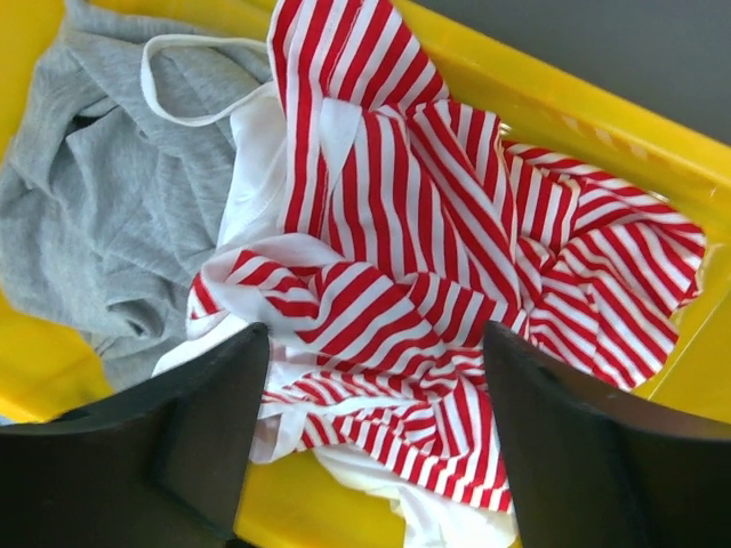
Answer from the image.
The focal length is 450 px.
Q1. I want to know how far the grey garment at [104, 194] is from the camera. I need it in inches.
A1. Depth: 8.2 inches.

Q2. Does pixel [507, 146] appear closer to the camera than the bin at [69, 365] in this picture? Reply YES or NO.
A2. YES

Q3. Find the depth of pixel [109, 474]. I need it in inches.
A3. 2.4 inches from the camera.

Q4. Find the distance between pixel [191, 273] and the camera. I need it in inches.
A4. The depth is 8.4 inches.

Q5. What's the 3D distance the bin at [69, 365] to the grey garment at [104, 194], in inches?
A5. Approximately 4.2 inches.

